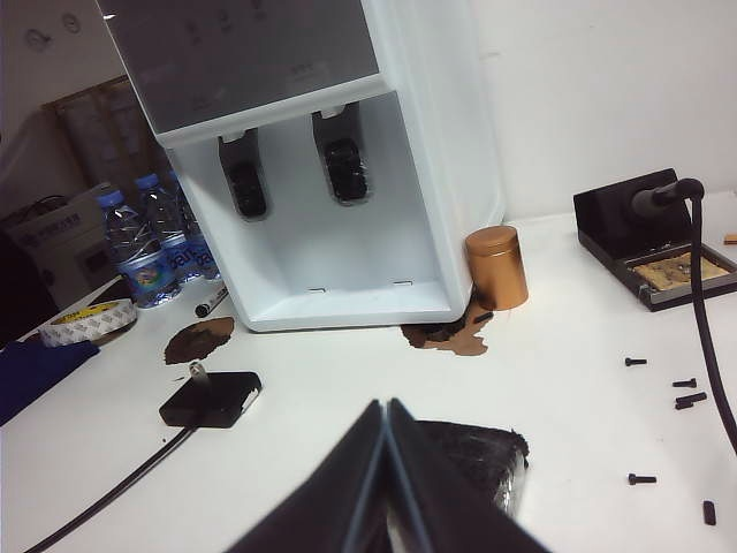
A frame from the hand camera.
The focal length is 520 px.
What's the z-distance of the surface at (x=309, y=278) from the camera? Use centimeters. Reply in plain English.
From the viewpoint of this photo, the surface at (x=309, y=278) is 56.0 cm away.
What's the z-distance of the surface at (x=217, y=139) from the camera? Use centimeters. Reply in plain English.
From the viewpoint of this photo, the surface at (x=217, y=139) is 49.1 cm away.
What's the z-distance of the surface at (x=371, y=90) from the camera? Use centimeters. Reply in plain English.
From the viewpoint of this photo, the surface at (x=371, y=90) is 37.3 cm away.
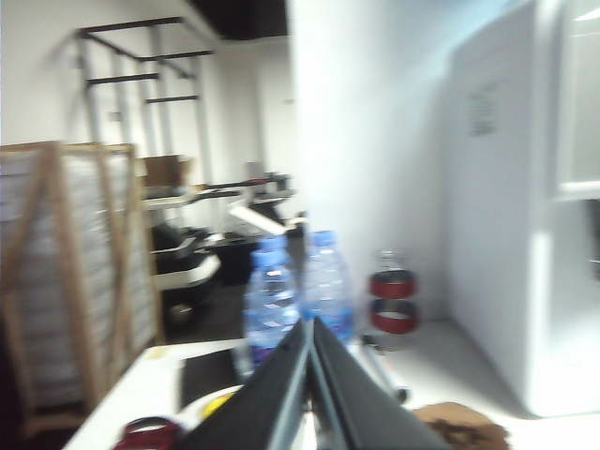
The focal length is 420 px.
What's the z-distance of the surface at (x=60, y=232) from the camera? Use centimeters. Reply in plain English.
From the viewpoint of this photo, the surface at (x=60, y=232) is 156.5 cm away.
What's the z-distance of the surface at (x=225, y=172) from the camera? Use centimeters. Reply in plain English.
From the viewpoint of this photo, the surface at (x=225, y=172) is 472.1 cm away.
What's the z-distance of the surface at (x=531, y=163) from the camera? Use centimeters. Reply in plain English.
From the viewpoint of this photo, the surface at (x=531, y=163) is 38.7 cm away.
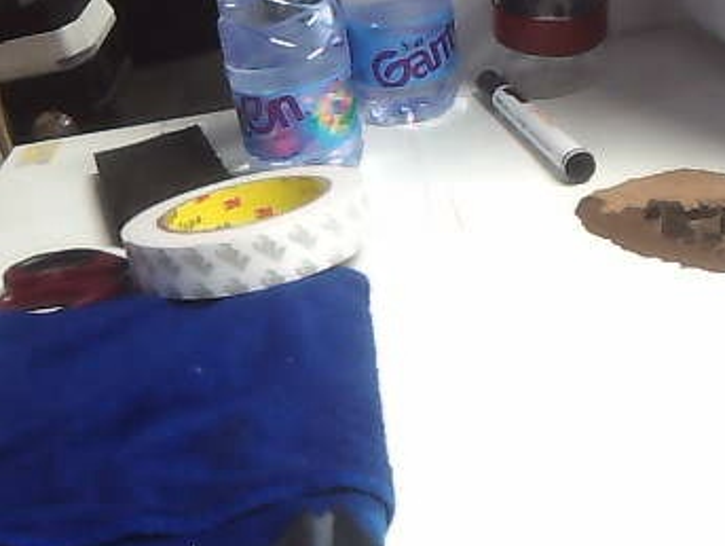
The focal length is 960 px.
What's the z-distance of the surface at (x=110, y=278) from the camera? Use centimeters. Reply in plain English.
From the viewpoint of this photo, the surface at (x=110, y=278) is 46.2 cm away.
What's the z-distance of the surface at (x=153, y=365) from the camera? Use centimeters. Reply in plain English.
From the viewpoint of this photo, the surface at (x=153, y=365) is 38.8 cm away.
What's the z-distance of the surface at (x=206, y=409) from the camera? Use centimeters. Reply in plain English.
From the viewpoint of this photo, the surface at (x=206, y=409) is 36.2 cm away.
